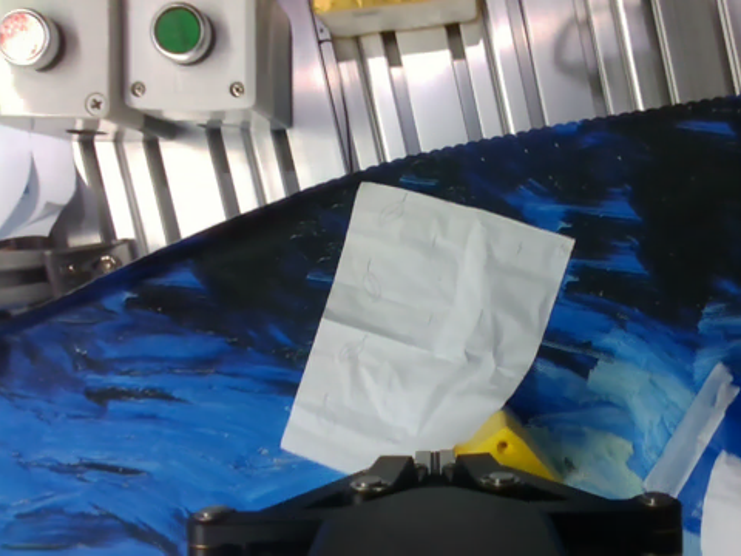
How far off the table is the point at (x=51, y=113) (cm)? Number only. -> 8.7
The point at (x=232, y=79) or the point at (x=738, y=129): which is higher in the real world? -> point at (x=232, y=79)
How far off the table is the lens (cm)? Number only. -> 43.2
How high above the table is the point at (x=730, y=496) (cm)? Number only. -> 5.1
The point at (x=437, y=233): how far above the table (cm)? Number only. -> 0.0
